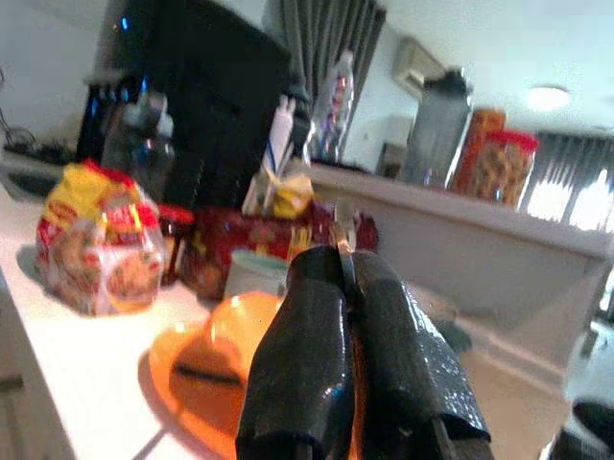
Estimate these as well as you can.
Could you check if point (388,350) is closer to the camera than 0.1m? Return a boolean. True
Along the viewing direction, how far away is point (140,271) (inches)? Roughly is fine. 17in.
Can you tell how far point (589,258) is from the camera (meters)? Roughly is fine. 0.53m.
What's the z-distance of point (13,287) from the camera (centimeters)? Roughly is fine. 41cm.
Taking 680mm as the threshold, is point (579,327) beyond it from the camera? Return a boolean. False
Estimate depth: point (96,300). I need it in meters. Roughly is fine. 0.39m.
